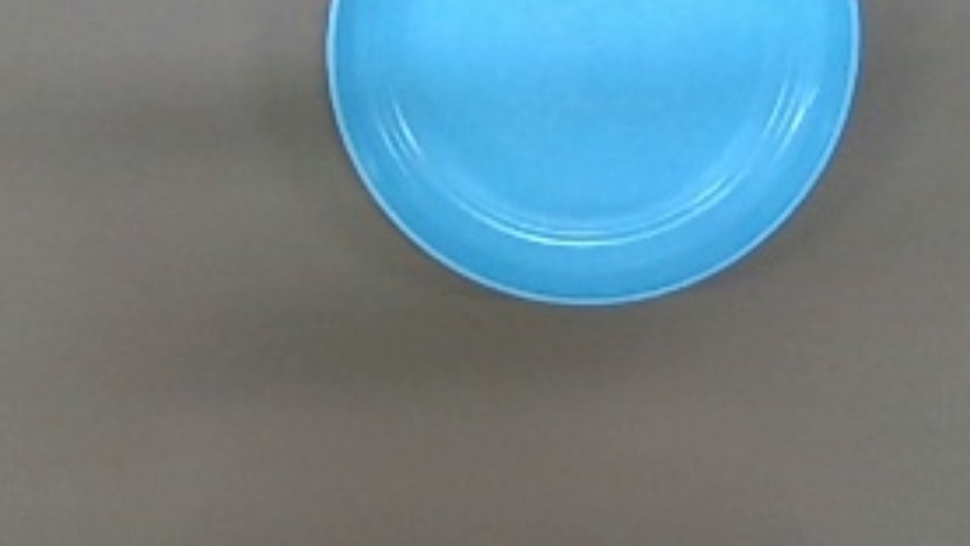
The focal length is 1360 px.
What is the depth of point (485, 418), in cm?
57.3
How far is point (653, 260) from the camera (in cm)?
53.4
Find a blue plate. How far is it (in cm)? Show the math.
Location: (590, 5)
Edge pixels: (330, 43), (856, 43)
Apparent size = 856 - 330 = 526 px
Actual size: about 19.5 cm
Depth = focal length * actual size / apparent size = 1360 * 19.5 / 526 = 50.4 cm
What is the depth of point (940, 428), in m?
0.566
